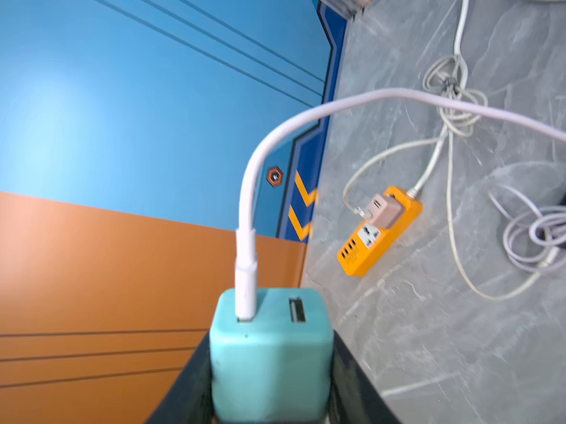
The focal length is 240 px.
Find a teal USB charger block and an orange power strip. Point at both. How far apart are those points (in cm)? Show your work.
Teal USB charger block: at (269, 354), depth ~ 7.4 cm
Orange power strip: at (370, 240), depth ~ 39.1 cm
Difference across the image ~ 16.2 cm
Depth difference = 39.1 - 7.4 = 31.7 cm
Straight-line distance = sqrt(difference across the image**2 + depth difference**2) = sqrt(16.2**2 + 31.7**2) = 35.6 cm
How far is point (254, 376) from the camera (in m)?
0.075
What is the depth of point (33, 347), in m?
0.376
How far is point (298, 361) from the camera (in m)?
0.075
